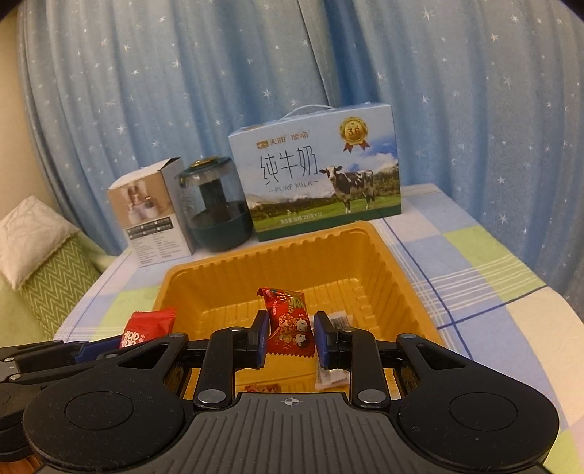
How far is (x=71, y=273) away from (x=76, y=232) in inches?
7.89

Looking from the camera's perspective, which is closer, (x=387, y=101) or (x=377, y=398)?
(x=377, y=398)

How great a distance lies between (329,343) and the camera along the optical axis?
3.81 inches

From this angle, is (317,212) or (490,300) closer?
(490,300)

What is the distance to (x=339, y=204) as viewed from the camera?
0.470m

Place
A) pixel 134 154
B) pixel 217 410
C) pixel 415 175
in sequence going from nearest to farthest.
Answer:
pixel 217 410 < pixel 415 175 < pixel 134 154

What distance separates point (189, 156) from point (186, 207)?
15.97 inches

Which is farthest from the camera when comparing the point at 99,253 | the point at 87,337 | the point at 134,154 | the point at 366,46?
the point at 99,253

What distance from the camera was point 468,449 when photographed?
3.4 cm

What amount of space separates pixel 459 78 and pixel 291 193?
48.8cm

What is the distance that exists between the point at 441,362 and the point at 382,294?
20.6cm

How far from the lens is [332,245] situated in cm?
33.0

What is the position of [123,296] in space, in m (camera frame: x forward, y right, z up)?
(0.442, -0.319, -0.084)

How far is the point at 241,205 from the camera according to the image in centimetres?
48.4

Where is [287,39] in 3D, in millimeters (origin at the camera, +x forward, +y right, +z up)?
(453, -10, 458)

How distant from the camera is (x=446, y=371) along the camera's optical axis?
6.1 cm

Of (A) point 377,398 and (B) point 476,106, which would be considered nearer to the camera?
(A) point 377,398

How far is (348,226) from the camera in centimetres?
32.8

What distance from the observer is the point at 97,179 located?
3.132ft

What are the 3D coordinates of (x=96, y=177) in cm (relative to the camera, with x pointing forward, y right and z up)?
(94.8, -87.1, 33.4)

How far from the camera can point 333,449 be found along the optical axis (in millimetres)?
41

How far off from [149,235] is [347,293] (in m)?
0.398

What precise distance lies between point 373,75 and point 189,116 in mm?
523
